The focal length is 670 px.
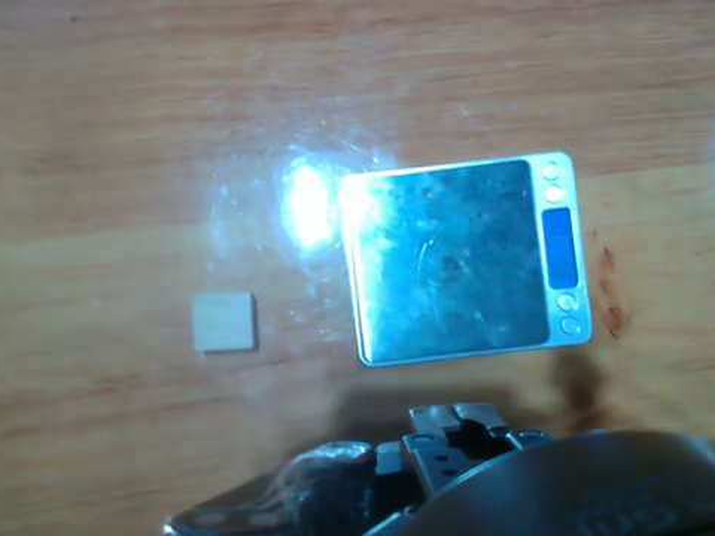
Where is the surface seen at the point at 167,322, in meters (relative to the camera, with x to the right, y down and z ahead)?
(-0.105, 0.030, 0.371)

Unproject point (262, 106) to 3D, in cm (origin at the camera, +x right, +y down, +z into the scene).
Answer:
(-5.3, -9.1, 37.7)

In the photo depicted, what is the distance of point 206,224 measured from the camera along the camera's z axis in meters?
0.37

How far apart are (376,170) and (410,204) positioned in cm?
3.2

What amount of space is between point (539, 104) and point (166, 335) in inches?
9.67

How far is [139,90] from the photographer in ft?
1.23

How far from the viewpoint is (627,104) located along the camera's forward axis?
386 millimetres

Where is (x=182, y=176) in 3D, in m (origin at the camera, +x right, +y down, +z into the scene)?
(-0.098, -0.051, 0.374)

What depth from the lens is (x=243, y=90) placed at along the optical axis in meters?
0.38

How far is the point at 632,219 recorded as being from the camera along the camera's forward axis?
0.38 metres

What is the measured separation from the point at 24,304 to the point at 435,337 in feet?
0.74

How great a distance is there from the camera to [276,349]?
37.3cm

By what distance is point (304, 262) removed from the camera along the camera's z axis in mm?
375

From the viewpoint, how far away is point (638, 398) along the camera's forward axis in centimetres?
38.1

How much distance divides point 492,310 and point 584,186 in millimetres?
90

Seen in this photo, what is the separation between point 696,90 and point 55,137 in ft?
1.18

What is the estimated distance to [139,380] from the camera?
0.37 m

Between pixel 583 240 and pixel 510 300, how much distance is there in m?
0.06
